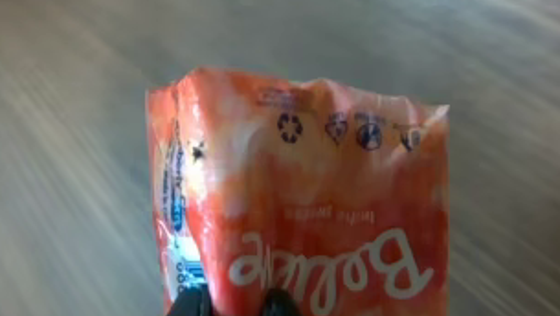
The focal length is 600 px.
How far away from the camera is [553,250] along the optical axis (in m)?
0.15

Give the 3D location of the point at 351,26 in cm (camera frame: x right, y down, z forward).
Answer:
(2.1, -4.0, 17.9)

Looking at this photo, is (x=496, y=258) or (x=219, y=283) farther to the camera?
(x=496, y=258)

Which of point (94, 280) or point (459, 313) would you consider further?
point (94, 280)

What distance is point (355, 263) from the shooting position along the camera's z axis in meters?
0.10

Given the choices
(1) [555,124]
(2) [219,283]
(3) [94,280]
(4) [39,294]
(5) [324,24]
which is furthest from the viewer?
(4) [39,294]

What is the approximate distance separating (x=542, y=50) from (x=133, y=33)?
0.16m

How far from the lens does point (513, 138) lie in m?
0.15

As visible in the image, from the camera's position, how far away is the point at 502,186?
154mm

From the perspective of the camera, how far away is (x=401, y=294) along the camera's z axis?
0.339ft

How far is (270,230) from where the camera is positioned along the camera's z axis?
0.09 m

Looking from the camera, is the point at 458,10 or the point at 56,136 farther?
the point at 56,136

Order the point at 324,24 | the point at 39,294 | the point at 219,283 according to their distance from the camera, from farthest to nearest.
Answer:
the point at 39,294
the point at 324,24
the point at 219,283

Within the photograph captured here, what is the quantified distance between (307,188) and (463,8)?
0.296ft

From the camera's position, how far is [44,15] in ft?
0.92

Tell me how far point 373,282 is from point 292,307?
0.79 inches

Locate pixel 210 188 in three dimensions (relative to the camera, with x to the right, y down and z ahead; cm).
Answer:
(-1.0, 0.4, 8.6)

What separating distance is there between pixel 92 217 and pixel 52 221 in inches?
1.29

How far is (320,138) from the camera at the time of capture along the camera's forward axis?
0.10 metres

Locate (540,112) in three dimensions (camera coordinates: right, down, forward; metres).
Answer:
(0.063, -0.011, 0.148)

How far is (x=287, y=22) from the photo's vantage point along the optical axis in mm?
193

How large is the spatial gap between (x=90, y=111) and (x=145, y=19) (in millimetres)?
52

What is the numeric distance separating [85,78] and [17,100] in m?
0.06
